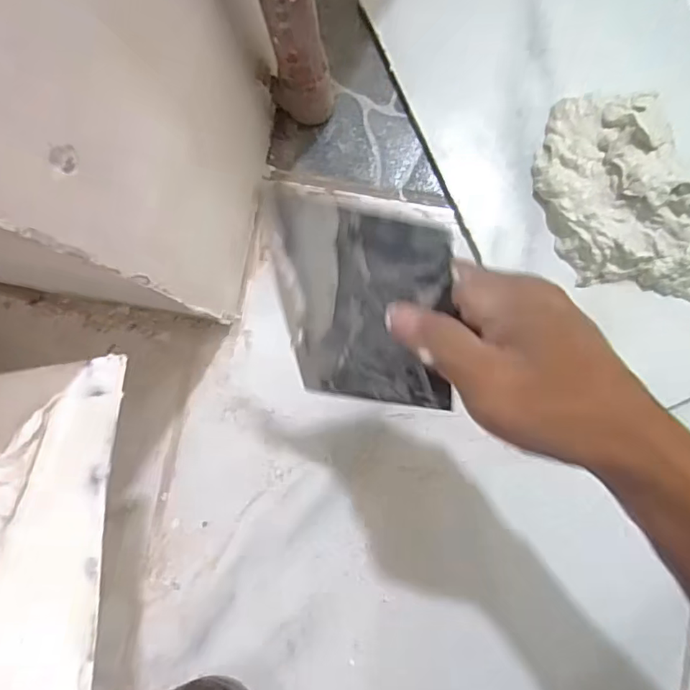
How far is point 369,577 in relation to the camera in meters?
0.415

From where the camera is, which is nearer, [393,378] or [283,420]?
[393,378]

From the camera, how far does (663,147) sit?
379mm

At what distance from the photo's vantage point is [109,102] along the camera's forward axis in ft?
0.707

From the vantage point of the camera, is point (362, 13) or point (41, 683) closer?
point (41, 683)

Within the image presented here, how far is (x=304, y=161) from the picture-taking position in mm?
443

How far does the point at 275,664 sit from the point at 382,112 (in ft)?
1.386

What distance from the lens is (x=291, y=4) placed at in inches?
12.13

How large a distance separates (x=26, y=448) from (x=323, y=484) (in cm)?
22.9

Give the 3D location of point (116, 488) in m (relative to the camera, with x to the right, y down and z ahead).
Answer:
(-0.172, 0.108, 0.426)

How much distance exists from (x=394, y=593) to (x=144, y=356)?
25.9cm

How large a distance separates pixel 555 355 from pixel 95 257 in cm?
18.5

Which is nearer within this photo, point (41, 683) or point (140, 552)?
point (41, 683)

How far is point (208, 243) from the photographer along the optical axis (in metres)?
0.344

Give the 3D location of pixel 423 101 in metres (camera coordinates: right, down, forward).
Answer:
(0.061, -0.189, 0.438)

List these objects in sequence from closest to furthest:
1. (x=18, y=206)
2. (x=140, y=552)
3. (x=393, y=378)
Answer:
(x=18, y=206) → (x=393, y=378) → (x=140, y=552)

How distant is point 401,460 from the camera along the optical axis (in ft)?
1.374

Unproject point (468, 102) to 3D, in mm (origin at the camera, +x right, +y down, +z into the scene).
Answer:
(95, -186, 435)

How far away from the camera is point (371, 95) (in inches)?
17.50

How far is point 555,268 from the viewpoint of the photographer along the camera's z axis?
0.414 meters

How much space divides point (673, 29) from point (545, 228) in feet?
0.588

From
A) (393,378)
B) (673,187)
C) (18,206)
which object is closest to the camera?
(18,206)

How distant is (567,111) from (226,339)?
30.2 centimetres
